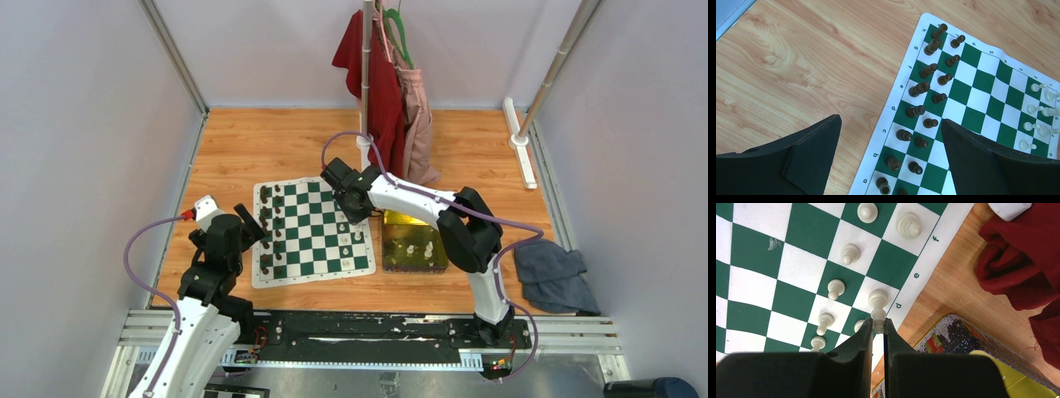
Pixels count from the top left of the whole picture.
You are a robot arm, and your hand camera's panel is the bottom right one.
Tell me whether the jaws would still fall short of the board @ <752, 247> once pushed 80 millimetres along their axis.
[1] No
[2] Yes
[1]
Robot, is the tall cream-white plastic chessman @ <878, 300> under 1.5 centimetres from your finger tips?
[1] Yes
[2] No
[2]
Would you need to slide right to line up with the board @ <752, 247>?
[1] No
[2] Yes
[1]
